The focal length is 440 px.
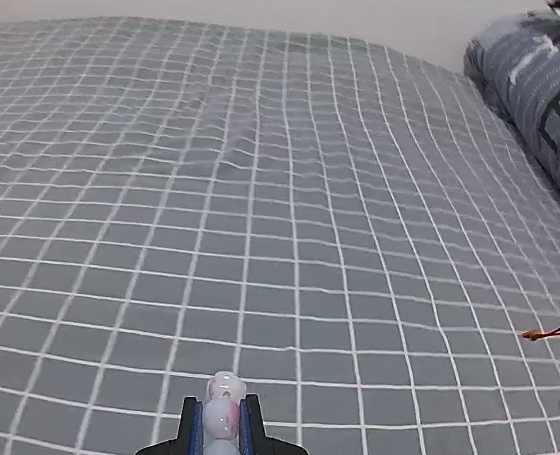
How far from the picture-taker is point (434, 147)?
0.774 meters

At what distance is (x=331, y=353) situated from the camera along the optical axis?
1.148ft

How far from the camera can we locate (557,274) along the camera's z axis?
1.774ft

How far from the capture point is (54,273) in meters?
0.361

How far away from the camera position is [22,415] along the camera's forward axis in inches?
9.49

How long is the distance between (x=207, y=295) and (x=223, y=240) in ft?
0.269

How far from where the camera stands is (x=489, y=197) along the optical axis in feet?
2.213

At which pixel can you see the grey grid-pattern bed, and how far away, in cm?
[222, 199], 50.9 cm

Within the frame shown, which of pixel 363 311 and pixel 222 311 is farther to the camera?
pixel 363 311

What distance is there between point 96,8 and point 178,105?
51.0 centimetres

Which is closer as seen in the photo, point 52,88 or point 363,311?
point 363,311

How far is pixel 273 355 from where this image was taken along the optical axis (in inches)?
13.25

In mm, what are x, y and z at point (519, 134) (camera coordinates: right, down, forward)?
(563, -239, 902)

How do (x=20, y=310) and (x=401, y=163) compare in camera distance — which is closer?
(x=20, y=310)

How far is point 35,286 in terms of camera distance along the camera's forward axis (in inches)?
13.49

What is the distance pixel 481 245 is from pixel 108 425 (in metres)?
0.505

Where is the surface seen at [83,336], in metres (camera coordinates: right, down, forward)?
(-0.155, 0.083, 0.311)

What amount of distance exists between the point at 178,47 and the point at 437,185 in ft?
1.976
